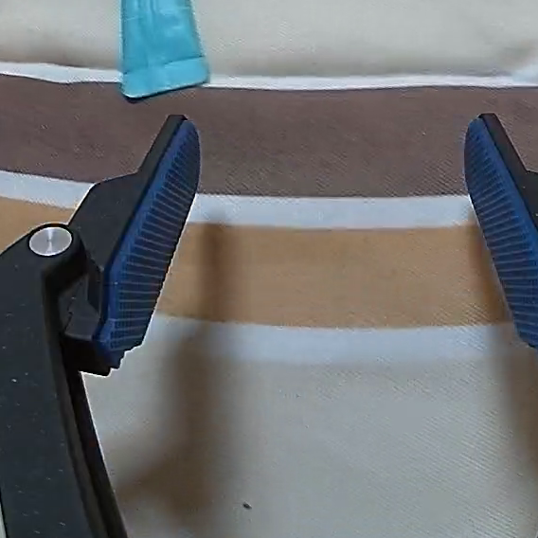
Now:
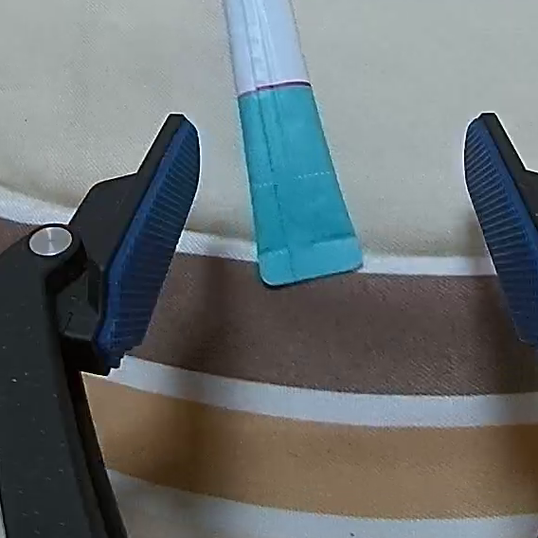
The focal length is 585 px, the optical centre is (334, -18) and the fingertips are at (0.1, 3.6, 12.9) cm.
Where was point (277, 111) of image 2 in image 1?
out of view
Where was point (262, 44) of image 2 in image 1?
out of view
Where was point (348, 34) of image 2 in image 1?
out of view
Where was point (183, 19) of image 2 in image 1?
out of view
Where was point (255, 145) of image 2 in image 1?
out of view
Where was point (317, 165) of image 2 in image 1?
[176, 2]
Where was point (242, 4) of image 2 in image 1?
out of view
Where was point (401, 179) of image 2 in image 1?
[254, 15]
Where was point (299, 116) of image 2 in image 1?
out of view
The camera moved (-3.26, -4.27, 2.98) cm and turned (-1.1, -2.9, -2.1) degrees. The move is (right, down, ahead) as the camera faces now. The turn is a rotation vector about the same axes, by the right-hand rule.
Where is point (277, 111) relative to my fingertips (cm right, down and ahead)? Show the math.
Match in image 1: out of view, so can't triangulate
Depth ≈ 14.3 cm
Right of the camera = (x - centre x) * depth / focal length = (277 - 334) * 14.3 / 585 = -1.4 cm
Down from the camera = (y - centre y) * depth / focal length = (111 - (-18)) * 14.3 / 585 = 3.2 cm
Offset = (right, down, depth) - fingertips = (-1.4, 3.2, 14.3) - (0.1, 3.6, 12.9) = (-1.5, -0.4, 1.4) cm
Between the fingers? maybe
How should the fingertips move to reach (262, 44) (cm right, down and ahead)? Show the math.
Match in image 1: out of view, so can't triangulate
Depth ≈ 15.4 cm
Right of the camera = (x - centre x) * depth / focal length = (262 - 334) * 15.4 / 585 = -1.9 cm
Down from the camera = (y - centre y) * depth / focal length = (44 - (-18)) * 15.4 / 585 = 1.6 cm
Offset = (right, down, depth) - fingertips = (-1.9, 1.6, 15.4) - (0.1, 3.6, 12.9) = (-2.0, -2.0, 2.5) cm
Between the fingers? no
